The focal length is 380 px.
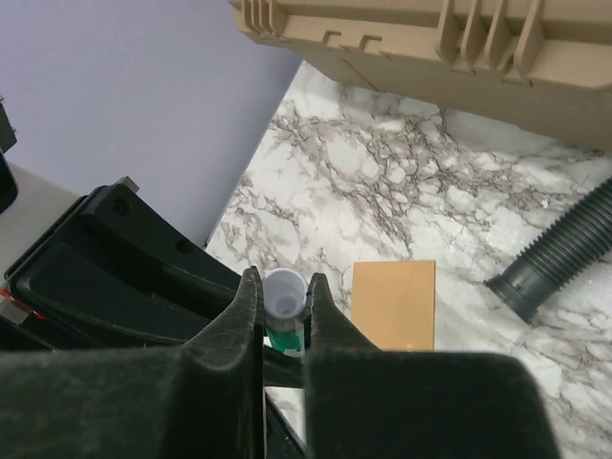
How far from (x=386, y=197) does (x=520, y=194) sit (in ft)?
0.51

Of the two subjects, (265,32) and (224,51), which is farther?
(224,51)

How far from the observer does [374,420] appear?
0.098 feet

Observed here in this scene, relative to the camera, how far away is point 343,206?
0.53 meters

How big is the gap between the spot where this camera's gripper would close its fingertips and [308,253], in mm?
404

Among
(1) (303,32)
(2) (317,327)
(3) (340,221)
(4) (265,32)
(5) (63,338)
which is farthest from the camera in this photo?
(3) (340,221)

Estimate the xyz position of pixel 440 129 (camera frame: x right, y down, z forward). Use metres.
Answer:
(0.160, -0.125, 0.456)

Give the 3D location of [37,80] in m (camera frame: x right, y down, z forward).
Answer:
(-0.361, -0.202, 0.493)

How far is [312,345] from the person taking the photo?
0.08 m

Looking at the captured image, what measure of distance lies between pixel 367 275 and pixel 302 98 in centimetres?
33.4

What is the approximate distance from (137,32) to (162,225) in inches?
19.34

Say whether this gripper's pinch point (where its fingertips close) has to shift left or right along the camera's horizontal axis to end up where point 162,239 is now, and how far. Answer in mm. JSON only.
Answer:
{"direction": "left", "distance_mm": 61}

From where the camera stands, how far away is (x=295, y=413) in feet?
1.66

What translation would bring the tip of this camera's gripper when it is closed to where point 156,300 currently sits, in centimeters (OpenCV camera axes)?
(-5.8, 0.9, 0.8)

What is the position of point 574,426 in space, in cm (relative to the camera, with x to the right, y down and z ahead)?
(22.4, 16.4, 31.2)

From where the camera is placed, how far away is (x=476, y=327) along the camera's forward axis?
38.2 centimetres

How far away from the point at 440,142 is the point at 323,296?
0.39 meters

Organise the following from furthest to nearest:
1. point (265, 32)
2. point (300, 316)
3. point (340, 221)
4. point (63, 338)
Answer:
1. point (340, 221)
2. point (265, 32)
3. point (63, 338)
4. point (300, 316)

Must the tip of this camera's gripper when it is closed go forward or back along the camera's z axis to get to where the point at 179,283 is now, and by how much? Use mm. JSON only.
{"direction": "forward", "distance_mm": 25}

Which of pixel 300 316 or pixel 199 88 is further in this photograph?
pixel 199 88

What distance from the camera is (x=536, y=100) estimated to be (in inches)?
11.67

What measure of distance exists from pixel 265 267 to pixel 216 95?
12.15 inches

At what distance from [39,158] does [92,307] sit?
51.6cm

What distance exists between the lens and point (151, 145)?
24.44 inches

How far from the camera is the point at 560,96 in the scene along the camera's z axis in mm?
225

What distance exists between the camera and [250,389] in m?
0.07
